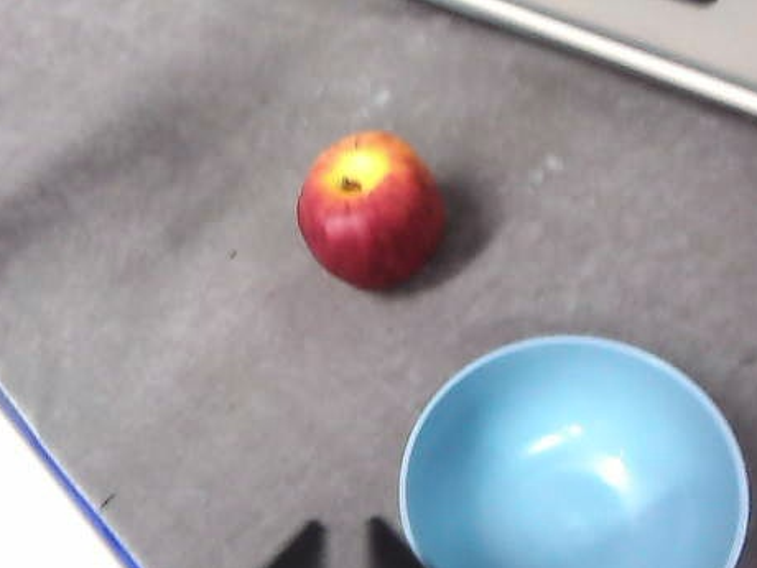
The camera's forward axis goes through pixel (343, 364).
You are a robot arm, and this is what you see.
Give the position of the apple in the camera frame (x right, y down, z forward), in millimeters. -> (12, -77, 351)
